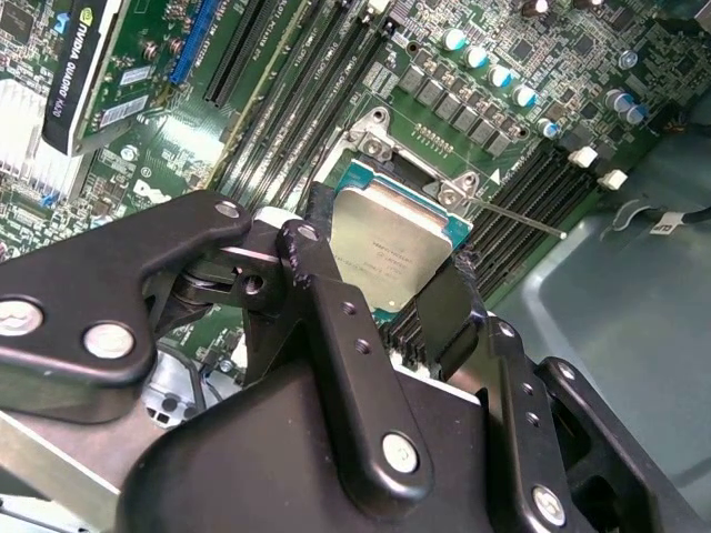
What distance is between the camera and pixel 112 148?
0.710 ft

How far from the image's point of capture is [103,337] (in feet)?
0.200

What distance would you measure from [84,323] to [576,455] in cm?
10.4

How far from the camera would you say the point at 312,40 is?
191 millimetres

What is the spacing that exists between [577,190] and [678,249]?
0.055m

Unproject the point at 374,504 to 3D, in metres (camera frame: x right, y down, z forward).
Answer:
(0.003, 0.032, 0.057)

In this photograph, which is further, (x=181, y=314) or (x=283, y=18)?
(x=283, y=18)

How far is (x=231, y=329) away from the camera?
0.887 ft

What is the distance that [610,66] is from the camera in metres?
0.195

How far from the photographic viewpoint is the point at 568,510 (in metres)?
0.069

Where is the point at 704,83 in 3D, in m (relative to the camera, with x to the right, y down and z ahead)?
(0.160, -0.082, 0.198)

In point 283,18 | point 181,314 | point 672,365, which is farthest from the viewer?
point 283,18

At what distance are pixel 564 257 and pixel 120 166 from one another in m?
0.237

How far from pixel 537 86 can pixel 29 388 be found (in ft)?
0.703

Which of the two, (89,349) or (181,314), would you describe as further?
(181,314)

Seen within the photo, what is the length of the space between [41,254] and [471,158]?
0.190m

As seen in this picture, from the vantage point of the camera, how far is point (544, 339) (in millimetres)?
216

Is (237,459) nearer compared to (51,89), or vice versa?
(237,459)

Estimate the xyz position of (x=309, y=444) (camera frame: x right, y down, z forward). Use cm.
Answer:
(-0.7, 2.7, 6.5)

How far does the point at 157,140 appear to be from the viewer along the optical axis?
214mm

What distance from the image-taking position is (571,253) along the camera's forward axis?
0.235m

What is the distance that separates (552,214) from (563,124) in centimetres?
4.6

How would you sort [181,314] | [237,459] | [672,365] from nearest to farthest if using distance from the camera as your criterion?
[237,459], [181,314], [672,365]
